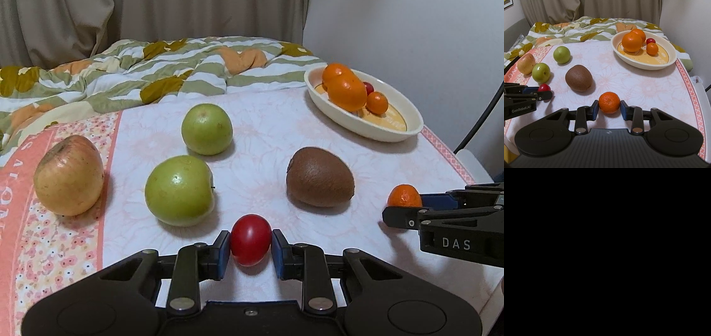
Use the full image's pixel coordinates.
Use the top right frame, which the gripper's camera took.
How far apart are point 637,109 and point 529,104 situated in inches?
5.54

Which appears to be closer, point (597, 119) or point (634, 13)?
point (597, 119)

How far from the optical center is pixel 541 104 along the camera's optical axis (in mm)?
176

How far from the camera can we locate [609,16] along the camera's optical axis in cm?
119.3

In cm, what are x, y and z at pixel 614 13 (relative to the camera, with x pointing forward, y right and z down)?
(115.0, 7.8, -95.1)

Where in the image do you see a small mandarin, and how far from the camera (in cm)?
[609, 102], 12.9 cm

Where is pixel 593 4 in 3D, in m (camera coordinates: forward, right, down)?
(1.038, -0.210, -1.053)

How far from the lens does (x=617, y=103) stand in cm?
13.1

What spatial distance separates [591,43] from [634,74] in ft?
0.64

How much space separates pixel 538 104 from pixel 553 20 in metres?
1.48

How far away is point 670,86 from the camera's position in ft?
0.62

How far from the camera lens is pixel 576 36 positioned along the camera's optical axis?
0.75 metres

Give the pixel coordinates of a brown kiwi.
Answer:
(579, 78)

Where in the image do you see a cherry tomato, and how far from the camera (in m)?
(650, 41), 0.268 m

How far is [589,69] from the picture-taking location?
238 millimetres

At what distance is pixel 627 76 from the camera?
0.22 meters

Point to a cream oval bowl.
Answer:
(671, 60)

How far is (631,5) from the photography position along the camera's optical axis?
1.03 m

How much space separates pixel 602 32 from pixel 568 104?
66.3cm

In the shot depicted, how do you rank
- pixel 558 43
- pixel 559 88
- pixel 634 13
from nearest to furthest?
pixel 559 88 < pixel 558 43 < pixel 634 13

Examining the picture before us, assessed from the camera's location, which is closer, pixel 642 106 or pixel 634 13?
pixel 642 106
